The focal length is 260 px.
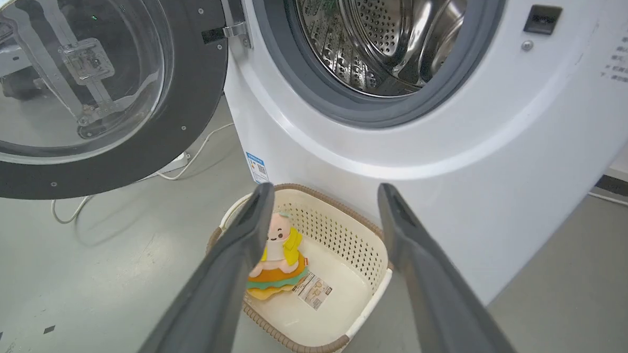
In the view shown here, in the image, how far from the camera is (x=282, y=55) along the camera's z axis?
421 mm

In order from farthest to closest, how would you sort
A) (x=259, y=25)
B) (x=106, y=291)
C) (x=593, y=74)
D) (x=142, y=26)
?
1. (x=106, y=291)
2. (x=259, y=25)
3. (x=142, y=26)
4. (x=593, y=74)

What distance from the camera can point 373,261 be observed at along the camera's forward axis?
1.606 ft

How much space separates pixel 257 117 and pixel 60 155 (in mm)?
324

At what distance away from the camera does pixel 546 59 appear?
217 mm

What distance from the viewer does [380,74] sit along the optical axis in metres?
0.702

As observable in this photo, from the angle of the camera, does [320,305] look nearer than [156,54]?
No

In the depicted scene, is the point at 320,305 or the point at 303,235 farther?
the point at 303,235

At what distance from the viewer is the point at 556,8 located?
195 mm

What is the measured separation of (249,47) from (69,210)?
0.796 m

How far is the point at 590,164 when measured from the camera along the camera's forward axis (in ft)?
0.731

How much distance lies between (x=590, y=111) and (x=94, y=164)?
636mm

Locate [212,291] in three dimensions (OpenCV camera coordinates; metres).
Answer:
(-0.025, 0.029, 0.065)

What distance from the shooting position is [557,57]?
0.690 ft

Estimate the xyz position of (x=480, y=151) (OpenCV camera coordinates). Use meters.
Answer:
(0.190, -0.029, 0.291)

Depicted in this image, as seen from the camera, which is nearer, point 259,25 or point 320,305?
point 259,25

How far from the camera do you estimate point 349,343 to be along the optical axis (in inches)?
18.20

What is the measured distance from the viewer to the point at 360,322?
33.6 cm

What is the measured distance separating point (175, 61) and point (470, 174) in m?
0.455

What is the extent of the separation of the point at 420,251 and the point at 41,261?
96.4 centimetres

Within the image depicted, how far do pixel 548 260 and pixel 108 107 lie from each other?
883 mm

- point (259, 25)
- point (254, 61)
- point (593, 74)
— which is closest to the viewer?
point (593, 74)

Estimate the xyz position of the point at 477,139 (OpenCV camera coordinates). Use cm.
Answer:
(18.9, -4.3, 29.4)
